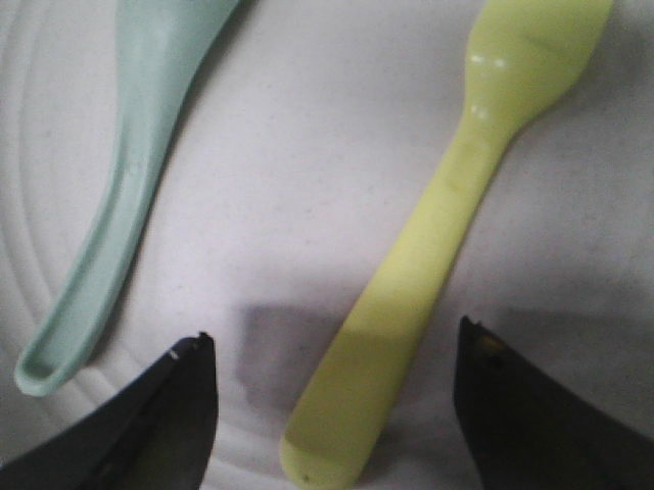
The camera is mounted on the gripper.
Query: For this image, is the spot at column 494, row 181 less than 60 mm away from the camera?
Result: no
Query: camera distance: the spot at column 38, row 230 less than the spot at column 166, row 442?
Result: no
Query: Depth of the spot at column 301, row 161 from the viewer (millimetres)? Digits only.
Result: 136
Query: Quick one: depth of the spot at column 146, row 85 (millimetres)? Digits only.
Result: 133
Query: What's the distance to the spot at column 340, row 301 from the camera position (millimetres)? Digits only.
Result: 135
